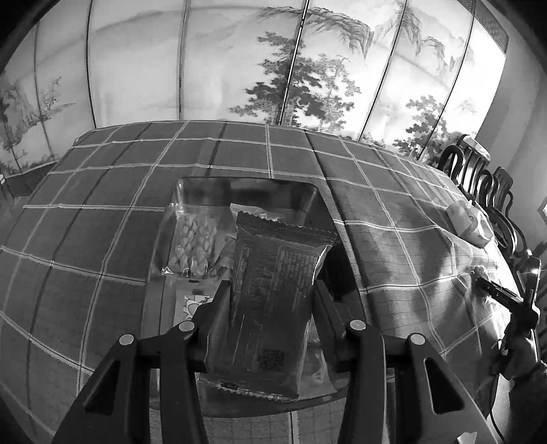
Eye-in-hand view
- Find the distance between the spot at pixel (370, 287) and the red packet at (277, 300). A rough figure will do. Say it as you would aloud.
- Seven inches
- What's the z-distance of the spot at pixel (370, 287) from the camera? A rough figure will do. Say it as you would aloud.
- Nine inches
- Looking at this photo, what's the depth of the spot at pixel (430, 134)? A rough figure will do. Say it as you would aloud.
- Thirty-eight inches
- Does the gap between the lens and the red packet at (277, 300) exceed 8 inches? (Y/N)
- N
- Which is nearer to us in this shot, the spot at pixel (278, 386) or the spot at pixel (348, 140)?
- The spot at pixel (278, 386)
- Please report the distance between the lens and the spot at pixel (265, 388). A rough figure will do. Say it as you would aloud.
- Three inches
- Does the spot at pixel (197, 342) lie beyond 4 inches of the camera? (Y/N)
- N
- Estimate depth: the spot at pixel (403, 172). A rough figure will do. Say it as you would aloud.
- Nineteen inches
